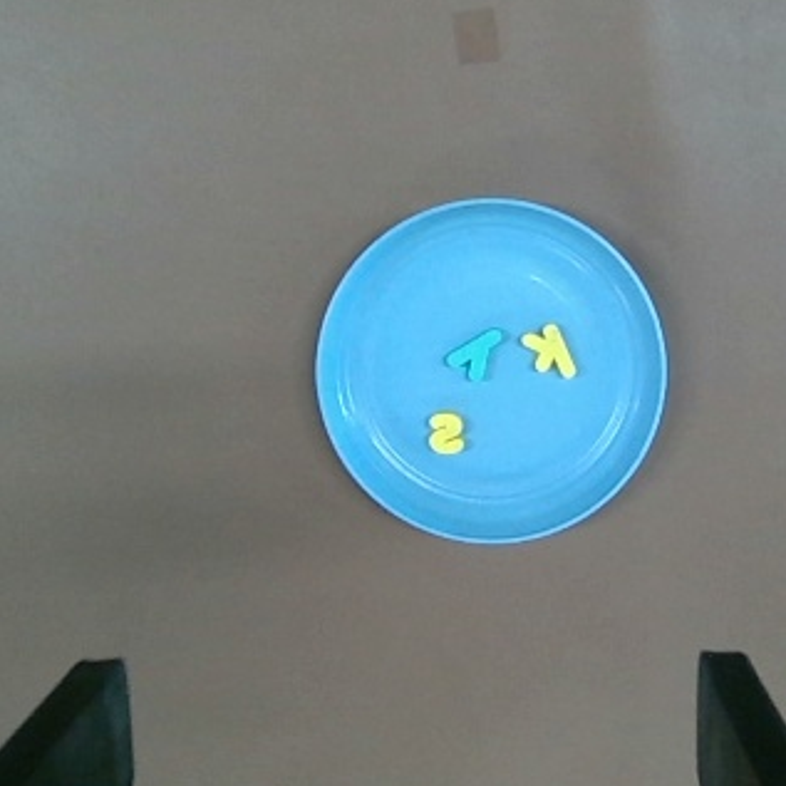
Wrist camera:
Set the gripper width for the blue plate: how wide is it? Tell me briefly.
About 0.20 m across.
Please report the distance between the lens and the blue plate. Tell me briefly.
Maybe 0.56 m.
